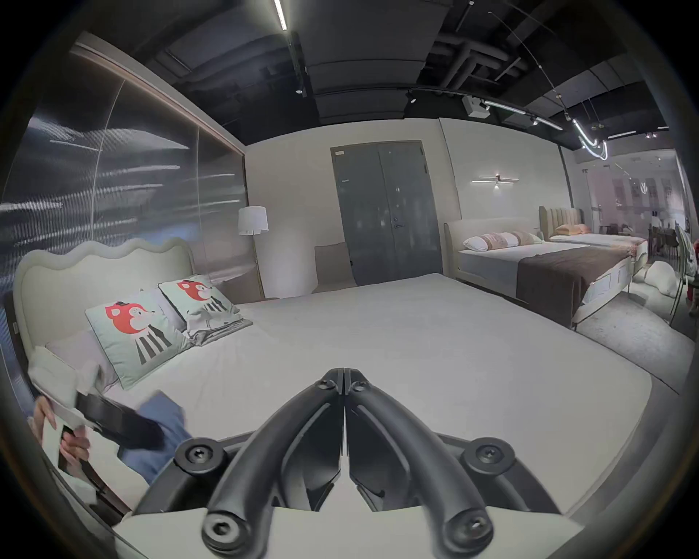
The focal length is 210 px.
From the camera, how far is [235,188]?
8.086 feet

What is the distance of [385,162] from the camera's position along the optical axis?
108.80 inches

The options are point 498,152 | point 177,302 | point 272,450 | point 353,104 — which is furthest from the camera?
point 498,152

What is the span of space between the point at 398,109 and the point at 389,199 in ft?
4.904

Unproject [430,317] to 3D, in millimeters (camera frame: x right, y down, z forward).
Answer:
(306, 140, 736)

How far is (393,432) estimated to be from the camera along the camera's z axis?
60mm

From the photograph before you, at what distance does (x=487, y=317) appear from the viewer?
626 millimetres

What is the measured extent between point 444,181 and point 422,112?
4.303 feet

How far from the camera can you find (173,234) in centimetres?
130.5

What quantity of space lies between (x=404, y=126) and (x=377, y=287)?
114.33 inches

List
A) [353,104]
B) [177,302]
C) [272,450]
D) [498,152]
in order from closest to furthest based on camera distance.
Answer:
1. [272,450]
2. [177,302]
3. [353,104]
4. [498,152]

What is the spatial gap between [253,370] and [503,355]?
69.3cm

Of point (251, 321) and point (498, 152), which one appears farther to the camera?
point (498, 152)

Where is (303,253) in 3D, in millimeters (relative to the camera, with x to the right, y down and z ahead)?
(-682, -405, 2972)

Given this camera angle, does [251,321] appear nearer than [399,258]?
Yes

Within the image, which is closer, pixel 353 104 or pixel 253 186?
pixel 353 104

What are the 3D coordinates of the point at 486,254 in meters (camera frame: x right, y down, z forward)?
(1.620, -0.305, 2.097)

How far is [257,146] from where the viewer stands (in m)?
2.686

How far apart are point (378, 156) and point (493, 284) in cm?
237.3

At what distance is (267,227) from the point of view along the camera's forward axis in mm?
2306

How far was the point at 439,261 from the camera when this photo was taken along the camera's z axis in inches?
119.56

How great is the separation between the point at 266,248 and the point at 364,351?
9.147 feet

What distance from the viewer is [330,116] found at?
8.026 feet
